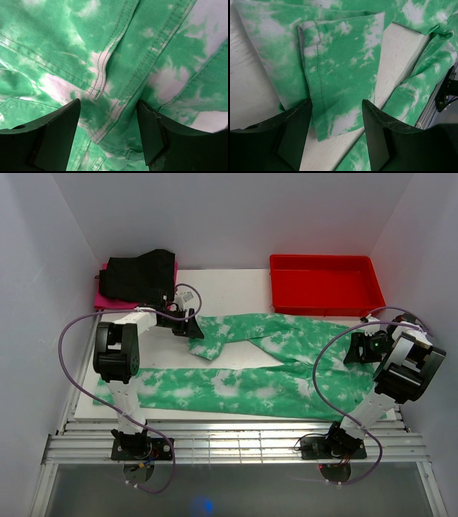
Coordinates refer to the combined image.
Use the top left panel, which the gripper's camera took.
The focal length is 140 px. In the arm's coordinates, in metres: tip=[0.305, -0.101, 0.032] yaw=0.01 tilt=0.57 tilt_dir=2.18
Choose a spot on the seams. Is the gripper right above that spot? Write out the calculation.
Seams: at (103, 71)
Going straight down, the gripper lands at: (108, 103)
Gap right in the picture ≈ -0.006 m
Gap up in the picture ≈ 0.034 m
Picture right, in the arm's axes = (cos(yaw), sin(yaw)) = (cos(0.01), sin(0.01)) = (1.000, 0.010)
Picture up, in the arm's axes = (-sin(yaw), cos(yaw)) = (-0.010, 1.000)
Move = gap right · picture right + gap up · picture up = -0.006 · (1.000, 0.010) + 0.034 · (-0.010, 1.000) = (-0.006, 0.034) m
Goal = tip + move = (0.305, -0.101) + (-0.006, 0.034) = (0.299, -0.067) m
Length of the move = √((-0.006)² + 0.034²) = 0.035 m
Lined up (within 0.02 m)? 0.035 ≥ 0.02, so no
